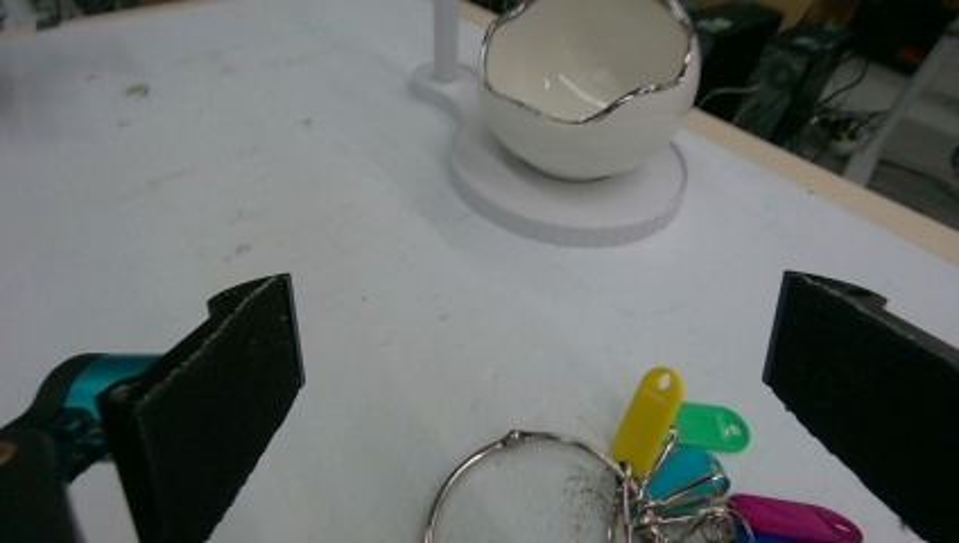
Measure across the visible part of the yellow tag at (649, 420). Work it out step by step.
Physical size ≈ 1.7 cm
Endpoints: (627, 410), (668, 429)
Size in the image = sqrt((668 - 627)^2 + (429 - 410)^2) = 45 px
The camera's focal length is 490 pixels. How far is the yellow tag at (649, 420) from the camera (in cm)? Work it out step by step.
Distance = focal length * physical size / size in the image = 490 * 1.7 / 45 = 18.5 cm
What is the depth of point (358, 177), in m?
0.341
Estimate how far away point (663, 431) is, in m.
0.194
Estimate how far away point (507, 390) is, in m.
0.229
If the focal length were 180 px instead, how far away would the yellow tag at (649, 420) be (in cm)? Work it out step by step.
Distance = focal length * physical size / size in the image = 180 * 1.7 / 45 = 6.8 cm
